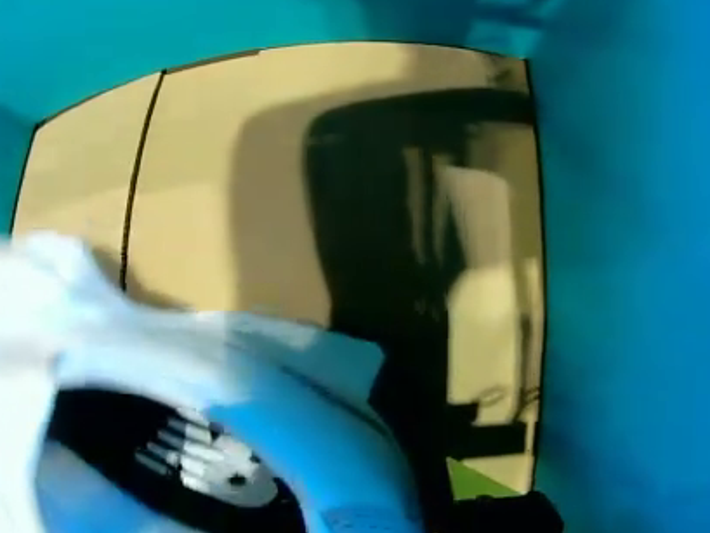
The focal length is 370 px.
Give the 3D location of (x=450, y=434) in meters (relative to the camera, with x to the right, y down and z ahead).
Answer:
(0.041, 0.074, 0.145)

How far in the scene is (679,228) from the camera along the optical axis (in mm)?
66

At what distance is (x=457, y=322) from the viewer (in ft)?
0.499

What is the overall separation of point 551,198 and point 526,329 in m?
0.061

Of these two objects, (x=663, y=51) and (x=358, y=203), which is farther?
(x=358, y=203)

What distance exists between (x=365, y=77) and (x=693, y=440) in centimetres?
19.9

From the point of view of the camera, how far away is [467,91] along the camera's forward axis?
0.550 ft

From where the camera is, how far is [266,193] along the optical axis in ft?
0.552

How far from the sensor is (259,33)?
168mm

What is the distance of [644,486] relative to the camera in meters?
0.064

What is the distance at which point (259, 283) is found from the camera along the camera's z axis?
163mm

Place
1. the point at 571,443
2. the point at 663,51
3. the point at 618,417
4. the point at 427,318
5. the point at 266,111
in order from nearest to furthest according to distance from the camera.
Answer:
1. the point at 663,51
2. the point at 618,417
3. the point at 571,443
4. the point at 427,318
5. the point at 266,111

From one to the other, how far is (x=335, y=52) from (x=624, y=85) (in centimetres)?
14.4

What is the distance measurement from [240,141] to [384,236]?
90 mm

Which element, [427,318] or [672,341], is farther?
[427,318]

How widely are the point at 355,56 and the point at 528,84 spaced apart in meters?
0.093

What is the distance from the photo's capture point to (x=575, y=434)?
110 millimetres

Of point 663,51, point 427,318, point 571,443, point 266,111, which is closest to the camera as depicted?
point 663,51

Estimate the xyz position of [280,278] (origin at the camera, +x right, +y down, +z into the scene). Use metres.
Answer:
(-0.033, 0.005, 0.162)

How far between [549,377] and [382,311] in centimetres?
8.0

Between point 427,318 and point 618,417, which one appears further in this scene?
point 427,318

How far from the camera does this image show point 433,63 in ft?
0.563

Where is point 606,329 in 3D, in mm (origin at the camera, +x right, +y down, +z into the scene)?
(83, 19, 99)
